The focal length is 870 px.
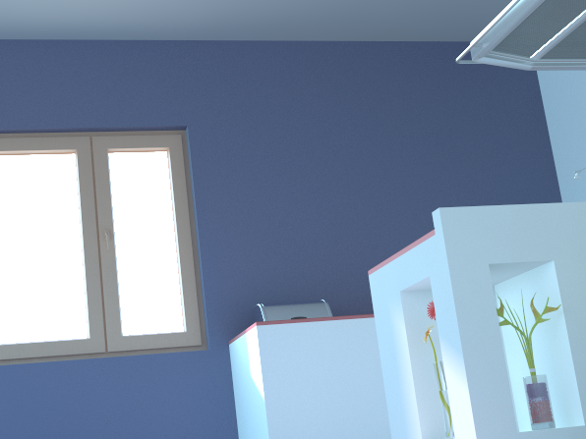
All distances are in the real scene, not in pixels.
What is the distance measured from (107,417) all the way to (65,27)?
210 centimetres

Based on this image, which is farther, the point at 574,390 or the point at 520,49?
the point at 520,49

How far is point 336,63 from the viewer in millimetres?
5258

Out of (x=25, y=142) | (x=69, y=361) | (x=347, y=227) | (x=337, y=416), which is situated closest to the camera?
(x=337, y=416)

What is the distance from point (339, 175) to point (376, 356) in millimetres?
1280

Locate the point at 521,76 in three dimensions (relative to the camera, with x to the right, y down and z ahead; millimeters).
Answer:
(1406, -883, 5599)

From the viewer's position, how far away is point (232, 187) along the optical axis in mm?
4848

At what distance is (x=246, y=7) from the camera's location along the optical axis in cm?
476

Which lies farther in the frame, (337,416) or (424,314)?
(337,416)

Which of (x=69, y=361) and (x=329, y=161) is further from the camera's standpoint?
(x=329, y=161)

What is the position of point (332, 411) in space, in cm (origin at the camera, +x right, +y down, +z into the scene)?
(18, 89, 402)

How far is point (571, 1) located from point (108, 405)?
2.79 m

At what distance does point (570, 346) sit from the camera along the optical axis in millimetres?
2626

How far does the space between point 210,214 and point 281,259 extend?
46 centimetres

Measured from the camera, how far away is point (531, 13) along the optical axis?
329 centimetres

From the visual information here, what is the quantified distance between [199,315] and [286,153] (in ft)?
3.50

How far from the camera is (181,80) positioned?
494 centimetres

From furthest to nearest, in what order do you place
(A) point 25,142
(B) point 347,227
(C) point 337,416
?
(B) point 347,227
(A) point 25,142
(C) point 337,416

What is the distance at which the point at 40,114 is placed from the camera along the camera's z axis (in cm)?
465

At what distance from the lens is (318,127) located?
16.7 ft

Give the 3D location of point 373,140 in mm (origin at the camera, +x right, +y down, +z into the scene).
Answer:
(462, -456, 5178)

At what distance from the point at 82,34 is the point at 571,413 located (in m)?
3.35

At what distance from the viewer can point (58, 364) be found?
430cm
